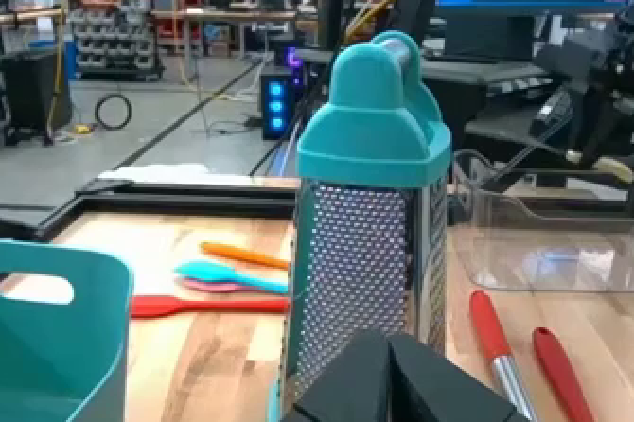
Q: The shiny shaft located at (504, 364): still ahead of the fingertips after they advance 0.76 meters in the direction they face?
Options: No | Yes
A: No
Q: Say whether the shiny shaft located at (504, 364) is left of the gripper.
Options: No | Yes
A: No
